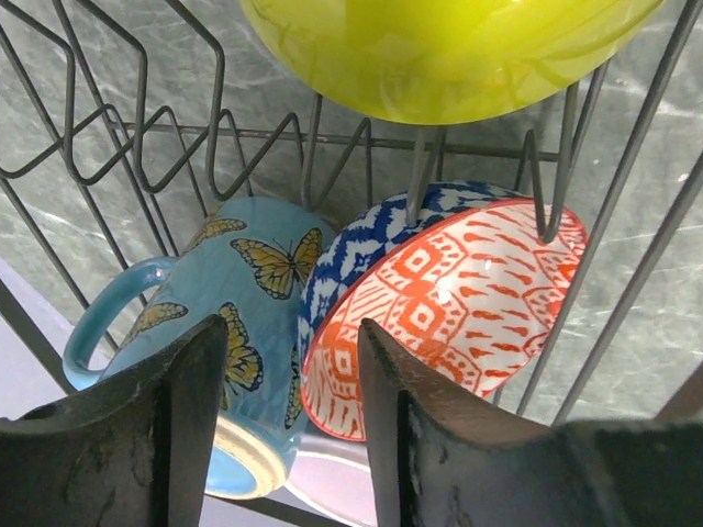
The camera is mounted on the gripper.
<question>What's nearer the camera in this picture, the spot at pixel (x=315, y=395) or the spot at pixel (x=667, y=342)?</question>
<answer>The spot at pixel (x=315, y=395), it seems.</answer>
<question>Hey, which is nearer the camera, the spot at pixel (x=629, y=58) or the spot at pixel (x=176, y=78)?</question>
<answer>The spot at pixel (x=629, y=58), by the look of it.</answer>
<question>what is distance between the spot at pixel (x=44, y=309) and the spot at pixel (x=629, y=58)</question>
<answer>That's roughly 494 millimetres.</answer>
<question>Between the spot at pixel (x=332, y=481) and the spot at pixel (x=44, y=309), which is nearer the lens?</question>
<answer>The spot at pixel (x=332, y=481), by the look of it.</answer>
